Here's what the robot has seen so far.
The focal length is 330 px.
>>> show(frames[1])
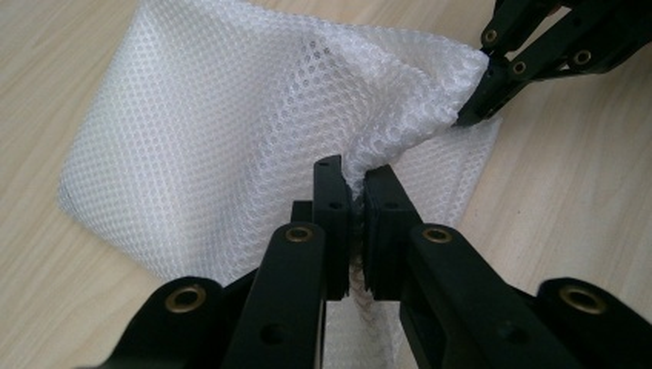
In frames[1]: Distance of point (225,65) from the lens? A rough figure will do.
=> 17 cm.
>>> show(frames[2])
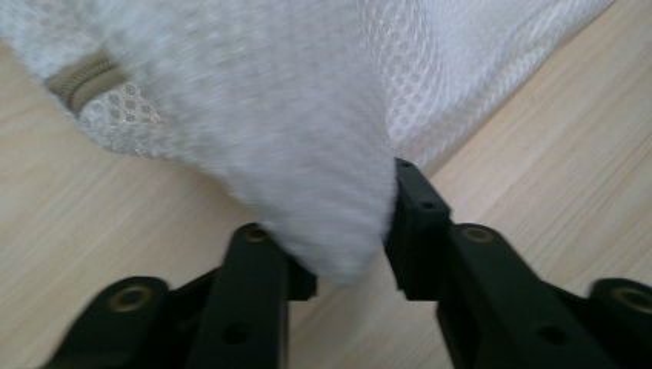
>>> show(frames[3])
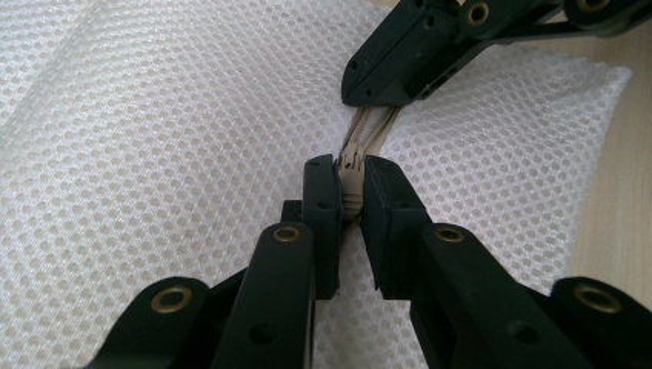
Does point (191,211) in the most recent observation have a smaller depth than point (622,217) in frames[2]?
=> Yes.
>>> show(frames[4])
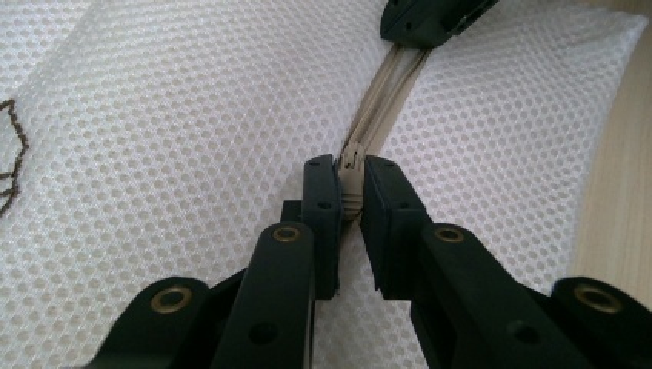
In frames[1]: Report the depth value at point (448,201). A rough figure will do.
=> 17 cm.
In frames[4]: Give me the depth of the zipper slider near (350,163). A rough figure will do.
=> 10 cm.
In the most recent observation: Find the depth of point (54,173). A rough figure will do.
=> 11 cm.
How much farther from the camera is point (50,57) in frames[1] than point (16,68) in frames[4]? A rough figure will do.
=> 12 cm.
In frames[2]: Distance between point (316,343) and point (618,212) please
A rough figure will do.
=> 14 cm.
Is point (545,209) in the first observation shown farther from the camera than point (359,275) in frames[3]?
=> Yes.
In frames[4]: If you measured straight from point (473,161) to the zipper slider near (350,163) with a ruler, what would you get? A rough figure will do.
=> 5 cm.
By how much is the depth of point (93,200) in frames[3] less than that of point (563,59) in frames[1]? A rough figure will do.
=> 2 cm.
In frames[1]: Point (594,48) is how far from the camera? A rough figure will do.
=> 12 cm.
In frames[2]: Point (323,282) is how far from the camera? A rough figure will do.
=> 13 cm.
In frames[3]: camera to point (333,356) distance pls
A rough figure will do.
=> 10 cm.
